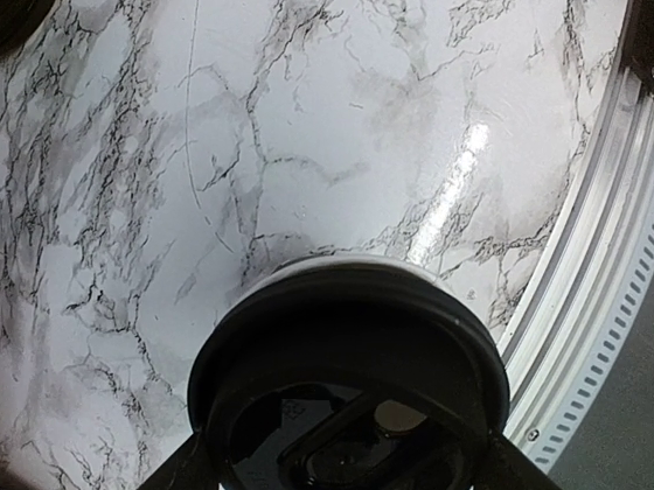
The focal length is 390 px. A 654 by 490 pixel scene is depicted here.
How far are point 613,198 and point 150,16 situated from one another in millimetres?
334

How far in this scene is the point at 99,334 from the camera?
20.4cm

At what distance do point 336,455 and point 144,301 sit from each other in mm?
157

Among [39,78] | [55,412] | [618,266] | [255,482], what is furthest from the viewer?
[618,266]

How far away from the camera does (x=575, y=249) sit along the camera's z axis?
0.236 metres

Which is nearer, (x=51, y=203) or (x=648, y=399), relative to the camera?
(x=51, y=203)

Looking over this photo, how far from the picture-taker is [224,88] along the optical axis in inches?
7.83

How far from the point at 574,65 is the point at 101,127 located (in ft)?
1.016

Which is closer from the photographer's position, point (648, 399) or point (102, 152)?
point (102, 152)

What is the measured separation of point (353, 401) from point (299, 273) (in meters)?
0.032

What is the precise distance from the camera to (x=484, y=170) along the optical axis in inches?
8.69

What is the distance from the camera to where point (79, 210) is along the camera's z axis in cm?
19.6

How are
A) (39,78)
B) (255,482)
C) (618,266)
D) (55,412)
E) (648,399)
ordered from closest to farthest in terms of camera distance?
(255,482)
(39,78)
(55,412)
(618,266)
(648,399)

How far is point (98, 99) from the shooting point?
0.190 m

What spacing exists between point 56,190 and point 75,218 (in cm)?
2.1

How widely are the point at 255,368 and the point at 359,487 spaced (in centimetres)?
4.6

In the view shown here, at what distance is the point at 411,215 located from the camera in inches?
8.59

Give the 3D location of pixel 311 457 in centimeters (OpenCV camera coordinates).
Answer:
(-0.4, 5.5, 9.1)

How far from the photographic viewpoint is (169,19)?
0.190m

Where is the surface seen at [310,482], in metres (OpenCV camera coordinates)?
(-0.005, 0.063, 0.092)

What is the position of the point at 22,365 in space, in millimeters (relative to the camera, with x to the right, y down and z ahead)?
(-202, 79, 199)

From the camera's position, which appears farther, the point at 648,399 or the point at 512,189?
the point at 648,399

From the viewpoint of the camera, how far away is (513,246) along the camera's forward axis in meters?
0.228
